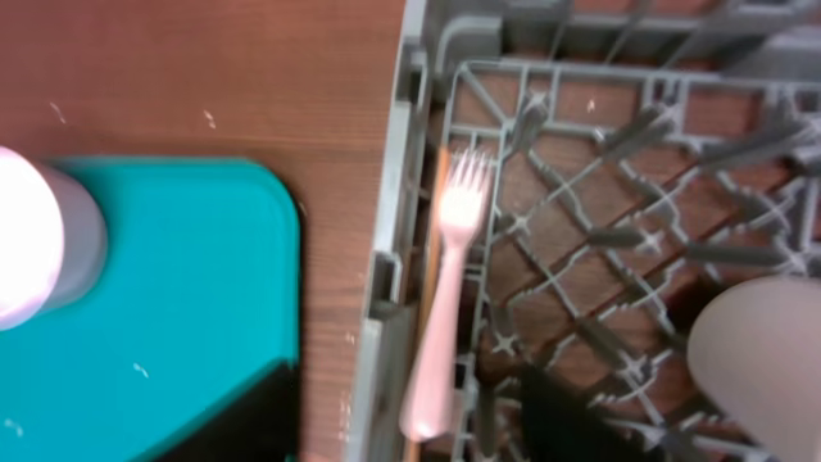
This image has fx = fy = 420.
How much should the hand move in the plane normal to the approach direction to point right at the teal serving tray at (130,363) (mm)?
left: 216, down: 156
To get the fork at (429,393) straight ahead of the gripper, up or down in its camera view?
down
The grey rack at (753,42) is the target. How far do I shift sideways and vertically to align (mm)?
right: 165, up: 70
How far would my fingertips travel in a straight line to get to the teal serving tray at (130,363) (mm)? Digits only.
318
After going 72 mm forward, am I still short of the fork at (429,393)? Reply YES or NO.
YES
